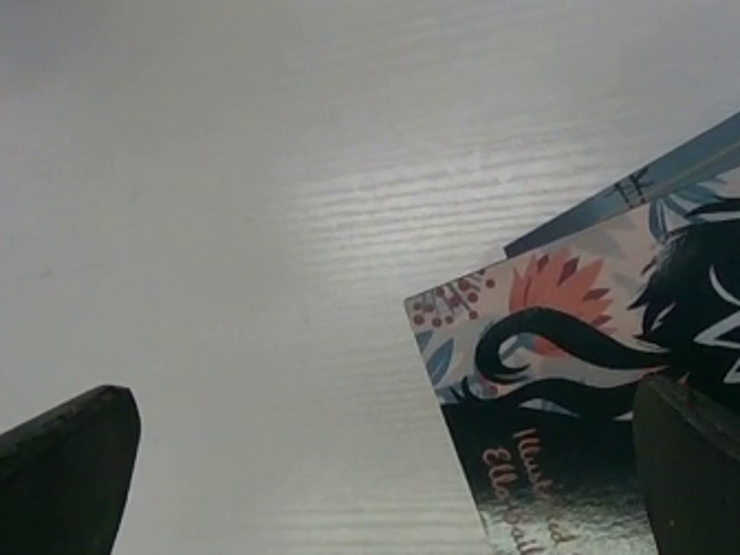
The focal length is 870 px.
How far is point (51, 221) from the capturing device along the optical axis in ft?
1.116

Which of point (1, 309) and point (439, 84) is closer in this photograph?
point (439, 84)

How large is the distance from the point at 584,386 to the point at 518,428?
21 millimetres

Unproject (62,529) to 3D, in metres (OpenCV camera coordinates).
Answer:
(-0.042, 0.035, 0.121)

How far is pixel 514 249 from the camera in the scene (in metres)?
0.243

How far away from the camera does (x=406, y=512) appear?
0.280 meters

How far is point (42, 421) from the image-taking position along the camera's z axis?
0.126 meters

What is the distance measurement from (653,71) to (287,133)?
11.9 centimetres

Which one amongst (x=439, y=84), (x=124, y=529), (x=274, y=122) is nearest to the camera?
(x=439, y=84)

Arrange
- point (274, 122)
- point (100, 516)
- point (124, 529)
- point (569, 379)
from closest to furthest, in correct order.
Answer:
point (100, 516), point (569, 379), point (274, 122), point (124, 529)

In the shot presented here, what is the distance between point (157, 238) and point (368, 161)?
8.9cm

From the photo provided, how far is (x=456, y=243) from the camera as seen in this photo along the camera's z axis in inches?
10.53

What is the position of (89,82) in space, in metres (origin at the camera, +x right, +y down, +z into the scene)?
(-0.104, -0.072, 0.328)

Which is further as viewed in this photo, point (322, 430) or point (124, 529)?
point (124, 529)

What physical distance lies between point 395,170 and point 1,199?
172 mm

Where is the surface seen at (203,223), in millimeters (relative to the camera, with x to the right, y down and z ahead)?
(-58, -19, 309)

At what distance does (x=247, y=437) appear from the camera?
306 mm

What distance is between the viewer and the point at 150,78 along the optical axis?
0.316 meters

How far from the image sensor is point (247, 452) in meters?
0.306

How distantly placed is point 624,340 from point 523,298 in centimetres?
2.7

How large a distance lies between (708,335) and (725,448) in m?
0.100

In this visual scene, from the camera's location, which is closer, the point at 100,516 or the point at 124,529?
the point at 100,516

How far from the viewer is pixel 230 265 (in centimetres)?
30.5
